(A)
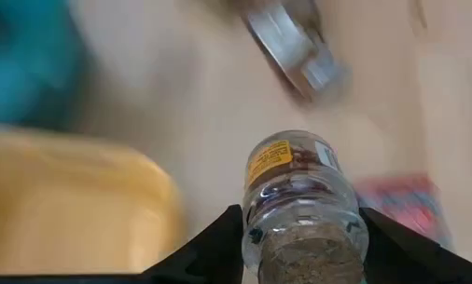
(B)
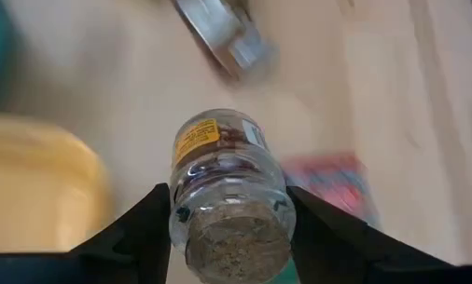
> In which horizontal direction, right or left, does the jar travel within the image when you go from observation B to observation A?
right
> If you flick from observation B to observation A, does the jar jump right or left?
right
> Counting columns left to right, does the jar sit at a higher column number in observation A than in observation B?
yes
